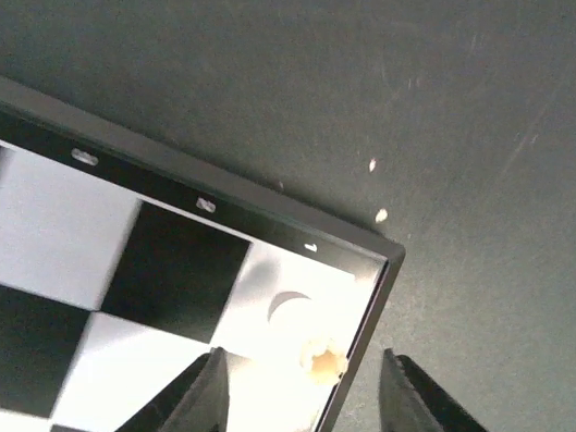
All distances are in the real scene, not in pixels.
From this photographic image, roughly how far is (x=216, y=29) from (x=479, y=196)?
10.5cm

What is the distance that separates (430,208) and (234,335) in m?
0.080

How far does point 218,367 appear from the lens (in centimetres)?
8.5

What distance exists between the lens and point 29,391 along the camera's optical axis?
0.109 m

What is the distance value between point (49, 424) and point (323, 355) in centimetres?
7.5

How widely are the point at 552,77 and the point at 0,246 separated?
0.183 metres

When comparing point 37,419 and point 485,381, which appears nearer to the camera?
point 37,419

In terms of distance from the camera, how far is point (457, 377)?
0.159m

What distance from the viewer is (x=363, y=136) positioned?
0.139 meters

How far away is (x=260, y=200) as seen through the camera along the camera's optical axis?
4.64 inches

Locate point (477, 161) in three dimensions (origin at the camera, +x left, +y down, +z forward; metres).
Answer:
(-0.068, -0.019, 0.150)

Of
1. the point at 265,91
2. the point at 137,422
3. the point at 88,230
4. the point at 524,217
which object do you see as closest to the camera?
the point at 137,422

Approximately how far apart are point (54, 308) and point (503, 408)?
16.6cm

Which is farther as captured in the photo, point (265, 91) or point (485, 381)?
point (485, 381)

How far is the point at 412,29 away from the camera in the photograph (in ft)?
0.456

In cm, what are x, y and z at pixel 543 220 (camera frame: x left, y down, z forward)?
(-9.8, 0.2, 16.0)

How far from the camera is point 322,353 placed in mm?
97

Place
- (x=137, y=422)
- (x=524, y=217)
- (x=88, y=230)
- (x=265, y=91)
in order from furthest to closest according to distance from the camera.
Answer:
(x=524, y=217) → (x=265, y=91) → (x=88, y=230) → (x=137, y=422)

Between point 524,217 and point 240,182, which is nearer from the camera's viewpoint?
point 240,182

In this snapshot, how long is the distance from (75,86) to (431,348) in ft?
0.472

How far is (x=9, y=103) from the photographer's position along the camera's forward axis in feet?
0.335

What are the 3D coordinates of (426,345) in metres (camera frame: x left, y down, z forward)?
(-0.051, 0.048, 0.154)

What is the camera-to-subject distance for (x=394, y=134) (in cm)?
14.2
